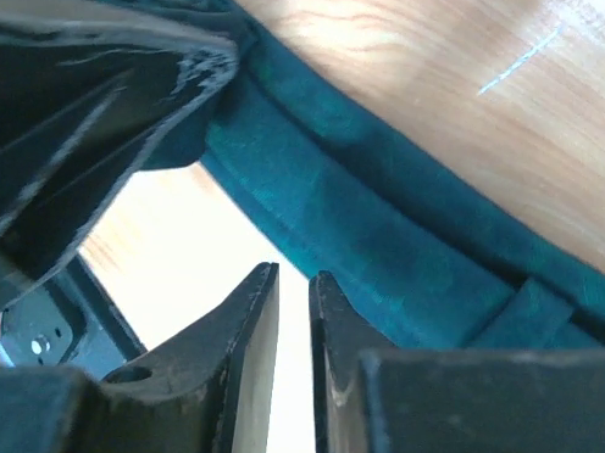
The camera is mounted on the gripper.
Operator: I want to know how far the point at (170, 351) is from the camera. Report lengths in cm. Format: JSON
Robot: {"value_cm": 8.6}
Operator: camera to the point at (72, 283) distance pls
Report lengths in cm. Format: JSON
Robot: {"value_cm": 28.4}
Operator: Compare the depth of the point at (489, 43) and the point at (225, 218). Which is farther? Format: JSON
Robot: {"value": "point at (225, 218)"}
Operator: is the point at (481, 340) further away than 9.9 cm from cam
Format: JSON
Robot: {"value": true}
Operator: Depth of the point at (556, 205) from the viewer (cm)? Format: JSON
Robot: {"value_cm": 13.0}
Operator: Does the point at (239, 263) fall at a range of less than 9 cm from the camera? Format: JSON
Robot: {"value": false}
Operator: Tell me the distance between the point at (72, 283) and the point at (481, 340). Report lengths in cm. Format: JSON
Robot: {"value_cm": 22.4}
